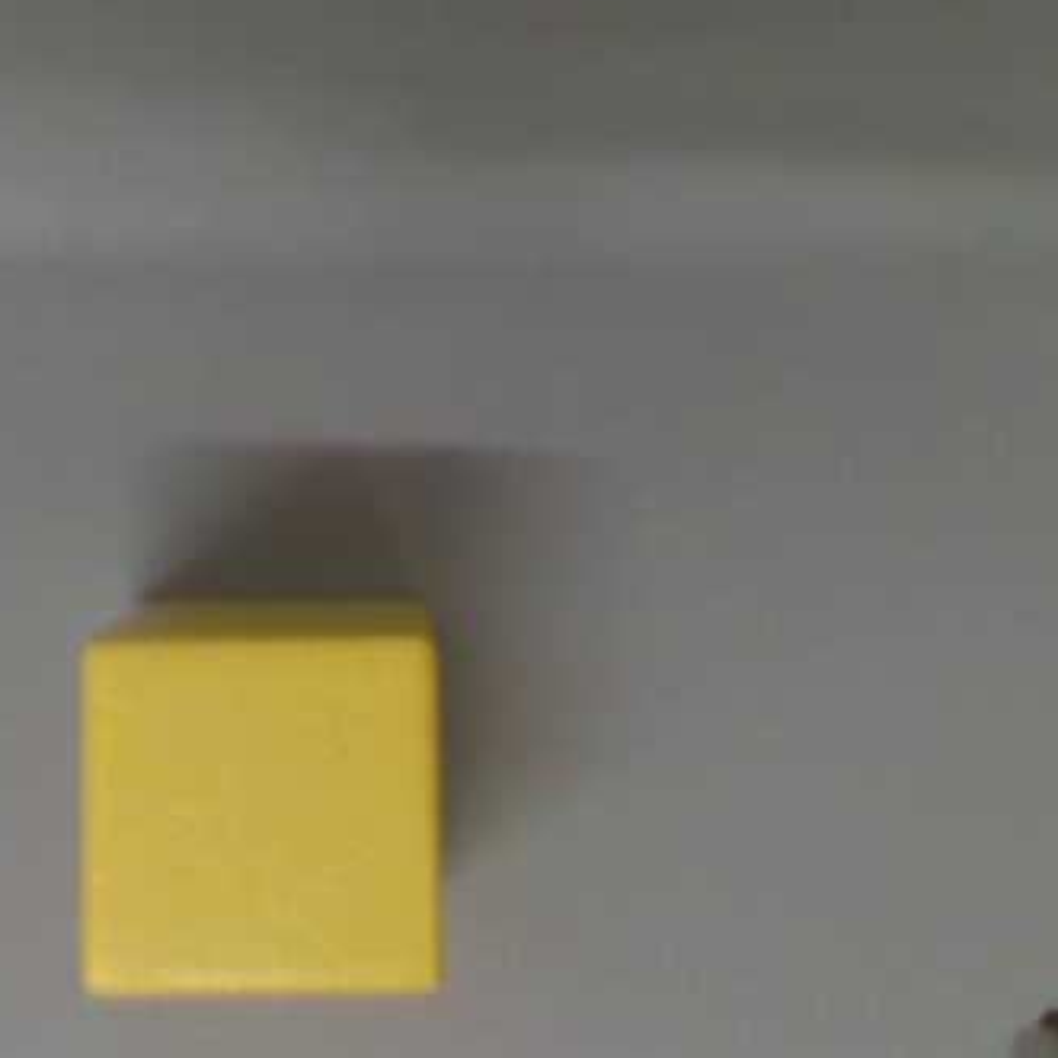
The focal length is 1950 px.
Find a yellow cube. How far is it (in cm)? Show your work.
Pixel: (257, 730)
Edge pixels: (84, 797), (436, 797)
Size in the image = 436 − 84 = 352 px
Real size ≈ 4.3 cm
Distance = focal length × real size ÷ size in the image = 1950 × 4.3 ÷ 352 = 23.8 cm
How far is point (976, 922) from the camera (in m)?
0.283
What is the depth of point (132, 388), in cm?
28.3
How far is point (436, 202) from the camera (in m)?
0.282
